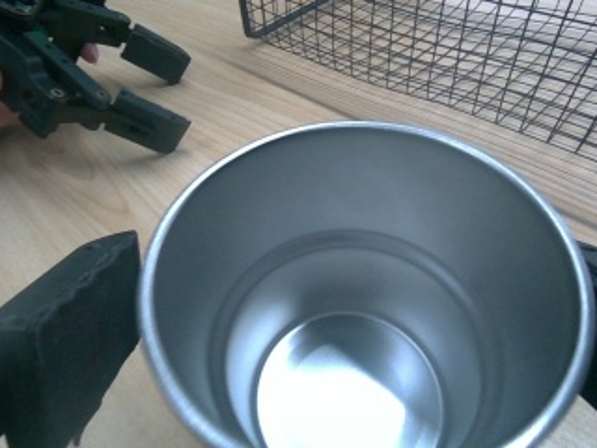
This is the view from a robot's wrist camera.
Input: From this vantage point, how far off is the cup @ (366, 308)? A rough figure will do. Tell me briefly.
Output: The cup @ (366, 308) sits about 12 centimeters away.
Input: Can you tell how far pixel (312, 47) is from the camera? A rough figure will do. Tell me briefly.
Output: It's about 30 centimeters away.
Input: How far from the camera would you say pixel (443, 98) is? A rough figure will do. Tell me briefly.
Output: Around 24 centimeters.
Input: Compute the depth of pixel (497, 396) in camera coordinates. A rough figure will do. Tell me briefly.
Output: About 8 centimeters.
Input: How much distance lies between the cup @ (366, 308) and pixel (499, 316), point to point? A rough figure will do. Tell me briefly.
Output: Around 4 centimeters.
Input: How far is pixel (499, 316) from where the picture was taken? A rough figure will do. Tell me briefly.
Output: Around 9 centimeters.
